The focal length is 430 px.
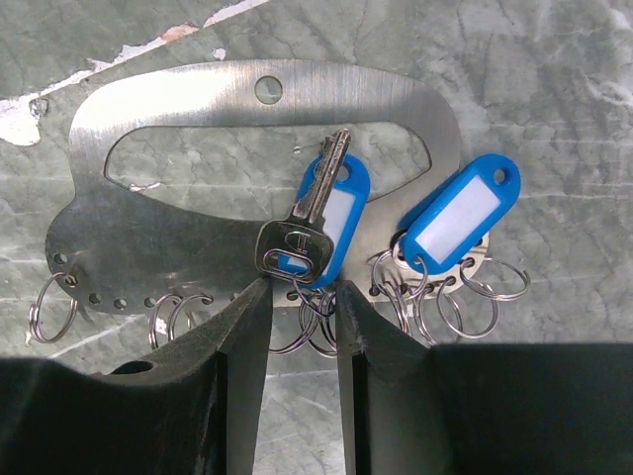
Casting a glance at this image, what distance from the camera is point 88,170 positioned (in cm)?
13.3

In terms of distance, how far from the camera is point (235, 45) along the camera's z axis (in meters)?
0.123

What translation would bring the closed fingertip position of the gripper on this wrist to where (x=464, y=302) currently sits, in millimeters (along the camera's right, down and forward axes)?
(61, 7, 15)

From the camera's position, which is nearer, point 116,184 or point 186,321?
point 116,184

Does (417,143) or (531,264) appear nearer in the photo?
(417,143)

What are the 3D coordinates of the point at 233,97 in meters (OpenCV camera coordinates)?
(-0.025, -0.042, 0.129)

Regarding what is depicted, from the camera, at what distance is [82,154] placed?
0.132 meters

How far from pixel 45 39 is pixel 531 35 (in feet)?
0.464

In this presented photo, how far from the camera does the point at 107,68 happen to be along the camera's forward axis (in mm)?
123

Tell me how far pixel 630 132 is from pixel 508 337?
87 millimetres

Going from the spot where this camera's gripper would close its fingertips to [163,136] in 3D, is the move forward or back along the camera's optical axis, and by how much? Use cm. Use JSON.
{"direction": "back", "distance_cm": 1.8}

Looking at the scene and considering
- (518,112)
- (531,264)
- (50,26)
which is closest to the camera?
(50,26)

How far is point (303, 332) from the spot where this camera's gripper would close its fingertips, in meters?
0.023

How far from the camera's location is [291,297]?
0.155m

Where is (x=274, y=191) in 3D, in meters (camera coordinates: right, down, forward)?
(-0.014, -0.015, 0.141)

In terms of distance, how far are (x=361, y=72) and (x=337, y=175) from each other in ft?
0.105

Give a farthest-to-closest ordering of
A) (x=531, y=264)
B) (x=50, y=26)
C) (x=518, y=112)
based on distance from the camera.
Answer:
1. (x=531, y=264)
2. (x=518, y=112)
3. (x=50, y=26)

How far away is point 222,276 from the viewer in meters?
0.150

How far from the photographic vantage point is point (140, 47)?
0.121 m

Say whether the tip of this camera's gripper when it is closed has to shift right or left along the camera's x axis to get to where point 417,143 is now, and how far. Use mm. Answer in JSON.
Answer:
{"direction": "right", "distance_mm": 37}

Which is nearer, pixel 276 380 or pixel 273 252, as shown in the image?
pixel 273 252

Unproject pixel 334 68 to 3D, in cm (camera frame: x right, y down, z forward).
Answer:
(0.5, -5.0, 12.8)

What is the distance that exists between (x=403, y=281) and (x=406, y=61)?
7.5 cm

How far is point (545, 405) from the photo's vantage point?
0.031 meters

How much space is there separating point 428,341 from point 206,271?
9.1cm

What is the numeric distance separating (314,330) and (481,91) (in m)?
0.101

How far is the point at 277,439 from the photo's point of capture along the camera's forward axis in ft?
0.604
